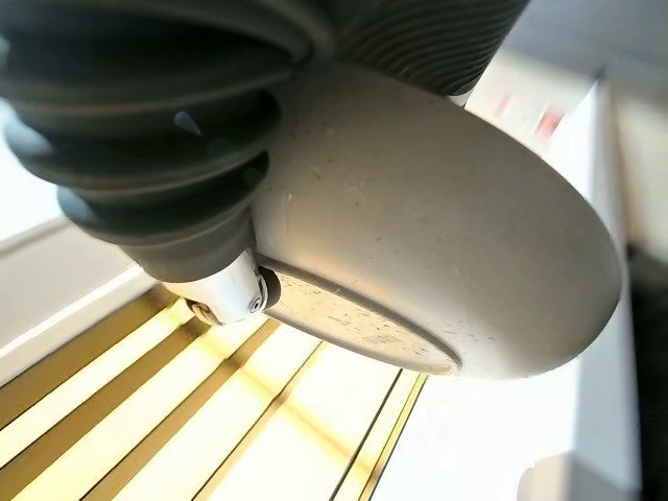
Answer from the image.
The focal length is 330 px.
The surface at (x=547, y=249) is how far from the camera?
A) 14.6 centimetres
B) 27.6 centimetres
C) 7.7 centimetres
C)
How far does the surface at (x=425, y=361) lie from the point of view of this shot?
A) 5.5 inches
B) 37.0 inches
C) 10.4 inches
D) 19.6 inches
A)
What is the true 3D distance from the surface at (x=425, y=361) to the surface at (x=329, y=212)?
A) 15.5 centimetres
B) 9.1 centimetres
B)
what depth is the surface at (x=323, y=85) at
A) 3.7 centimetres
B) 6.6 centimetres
B)
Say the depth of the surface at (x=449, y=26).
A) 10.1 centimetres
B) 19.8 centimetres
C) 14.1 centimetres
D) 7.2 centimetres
D)
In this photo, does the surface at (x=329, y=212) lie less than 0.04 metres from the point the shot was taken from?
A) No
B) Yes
A)
